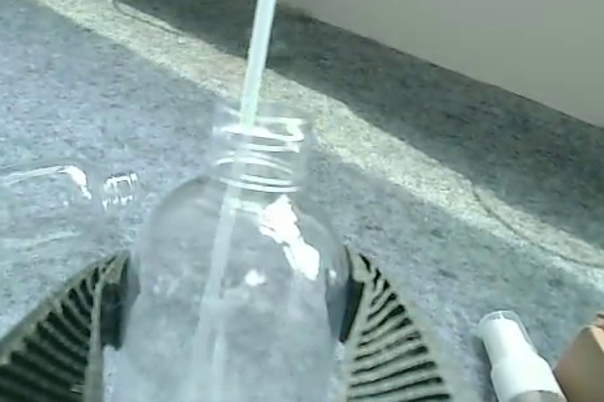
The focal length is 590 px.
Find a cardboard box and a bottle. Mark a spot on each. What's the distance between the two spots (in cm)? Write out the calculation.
Cardboard box: at (591, 371), depth ≈ 21.1 cm
Bottle: at (226, 355), depth ≈ 11.7 cm
Gap across the image ≈ 13.7 cm
Depth gap = 21.1 - 11.7 = 9.4 cm
Total distance = √(gap across the image² + depth gap²) = √(13.7² + 9.4²) = 16.6 cm
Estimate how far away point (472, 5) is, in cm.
42.4
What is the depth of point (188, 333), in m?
0.118
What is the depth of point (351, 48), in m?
0.461
